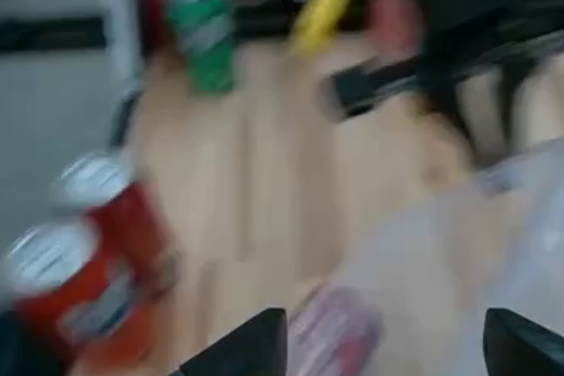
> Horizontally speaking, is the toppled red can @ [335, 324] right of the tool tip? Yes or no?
no
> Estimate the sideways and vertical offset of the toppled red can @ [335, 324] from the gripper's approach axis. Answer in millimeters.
12 millimeters to the left, then 150 millimeters down
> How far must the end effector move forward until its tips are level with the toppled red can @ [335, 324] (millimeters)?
264 millimeters
